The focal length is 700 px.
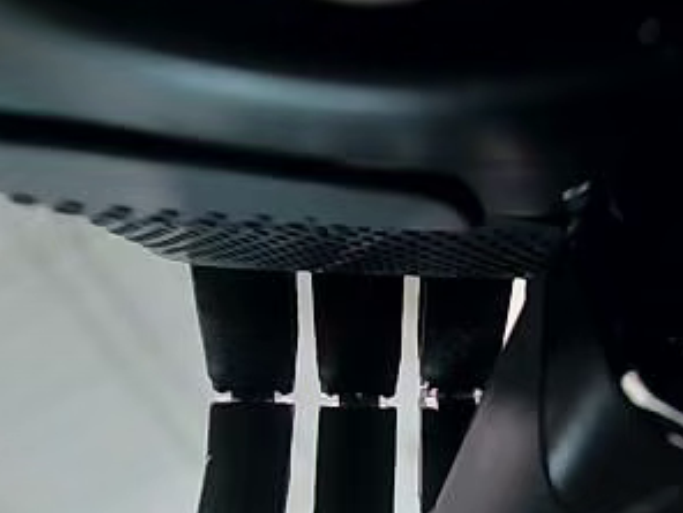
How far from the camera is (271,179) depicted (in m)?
0.07

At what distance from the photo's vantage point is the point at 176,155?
69mm

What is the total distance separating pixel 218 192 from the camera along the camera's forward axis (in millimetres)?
74

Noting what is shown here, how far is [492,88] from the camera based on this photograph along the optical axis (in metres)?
0.06

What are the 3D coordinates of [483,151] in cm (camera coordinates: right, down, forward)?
(1.3, -0.9, 6.4)

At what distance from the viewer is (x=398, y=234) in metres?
0.08

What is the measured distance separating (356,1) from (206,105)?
0.01 meters

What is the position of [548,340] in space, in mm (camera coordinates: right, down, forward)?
(21, 8, 69)

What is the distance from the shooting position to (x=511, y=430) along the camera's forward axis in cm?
7.2

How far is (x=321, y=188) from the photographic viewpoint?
0.229 ft

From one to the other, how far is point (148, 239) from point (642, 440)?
2.40 inches

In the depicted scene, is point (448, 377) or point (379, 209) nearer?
point (379, 209)

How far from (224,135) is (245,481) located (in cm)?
9.8

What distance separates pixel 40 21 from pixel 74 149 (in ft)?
0.04

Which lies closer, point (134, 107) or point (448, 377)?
point (134, 107)

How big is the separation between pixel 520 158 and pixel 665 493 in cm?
3.5

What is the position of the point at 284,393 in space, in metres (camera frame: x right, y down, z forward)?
(-0.012, 0.030, 0.153)

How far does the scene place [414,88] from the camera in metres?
0.06

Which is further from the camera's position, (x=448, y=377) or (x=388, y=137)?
(x=448, y=377)

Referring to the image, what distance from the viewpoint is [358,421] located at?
0.14m
